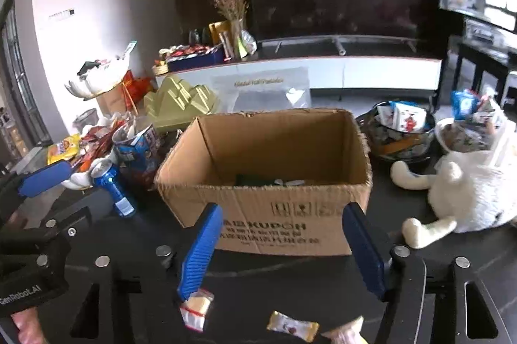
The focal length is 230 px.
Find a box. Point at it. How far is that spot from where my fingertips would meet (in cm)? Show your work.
Where the fingertips would meet: at (284, 206), depth ≈ 12.9 cm
Box: at (316, 146), depth ≈ 34.3 cm
Ahead = object depth - fingertip depth = 34.3 - 12.9 = 21.4 cm
Right of the fingertips ≈ 5.1 cm
Down from the fingertips ≈ -3.4 cm
Straight-line distance = sqrt(ahead^2 + right^2 + down^2) = sqrt(21.4^2 + 5.1^2 + (-3.4)^2) = 22.3 cm
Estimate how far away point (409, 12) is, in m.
1.201
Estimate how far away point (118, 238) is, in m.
0.323
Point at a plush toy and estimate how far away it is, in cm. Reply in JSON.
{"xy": [473, 194], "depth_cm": 22.7}
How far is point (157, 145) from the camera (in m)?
0.396
